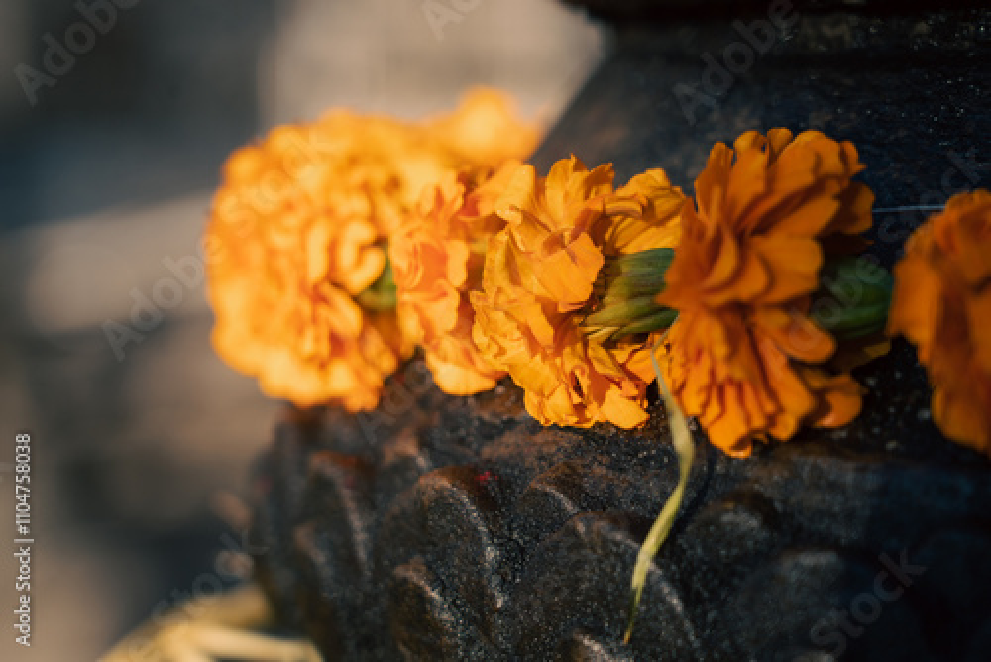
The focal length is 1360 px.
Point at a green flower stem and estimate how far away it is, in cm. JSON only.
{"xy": [670, 504], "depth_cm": 21.9}
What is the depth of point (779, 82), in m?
0.258
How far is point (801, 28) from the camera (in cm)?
25.8
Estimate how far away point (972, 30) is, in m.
0.245
